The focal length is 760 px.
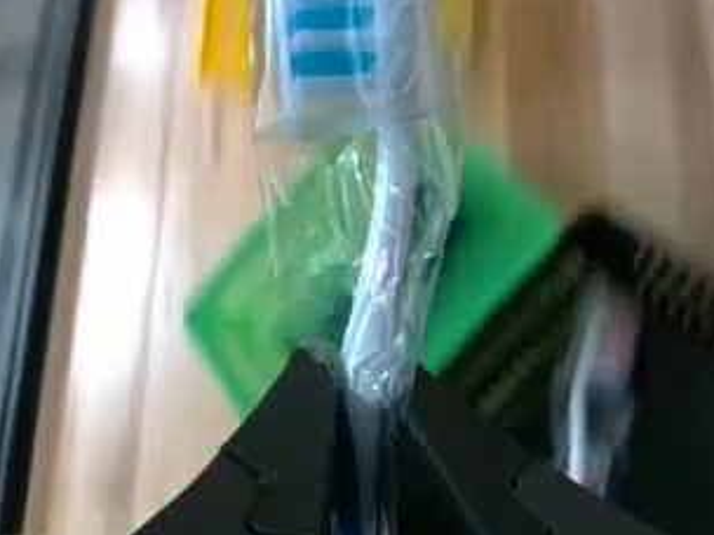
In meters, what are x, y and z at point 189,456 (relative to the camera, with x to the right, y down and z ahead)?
(-0.096, 0.108, 0.426)

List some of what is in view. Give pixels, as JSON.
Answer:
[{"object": "clear-wrapped toothbrush", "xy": [353, 57]}]

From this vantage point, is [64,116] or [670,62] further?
[64,116]

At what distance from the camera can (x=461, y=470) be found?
72mm

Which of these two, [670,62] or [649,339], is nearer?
[649,339]

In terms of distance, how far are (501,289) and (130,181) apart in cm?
32.0

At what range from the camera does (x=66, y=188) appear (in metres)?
0.57

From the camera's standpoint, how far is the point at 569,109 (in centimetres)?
37.6

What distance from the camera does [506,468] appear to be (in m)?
0.07

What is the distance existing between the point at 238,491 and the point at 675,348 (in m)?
0.27

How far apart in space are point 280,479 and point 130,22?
0.60m

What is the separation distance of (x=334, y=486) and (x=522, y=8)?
37.8 cm

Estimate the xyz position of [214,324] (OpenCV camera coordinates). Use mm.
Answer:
(-72, 29, 380)

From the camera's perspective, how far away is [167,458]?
17.00 inches

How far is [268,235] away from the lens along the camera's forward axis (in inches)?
14.97

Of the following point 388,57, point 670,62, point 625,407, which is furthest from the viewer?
point 670,62

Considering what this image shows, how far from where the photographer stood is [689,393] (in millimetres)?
297

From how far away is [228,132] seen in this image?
1.627 ft
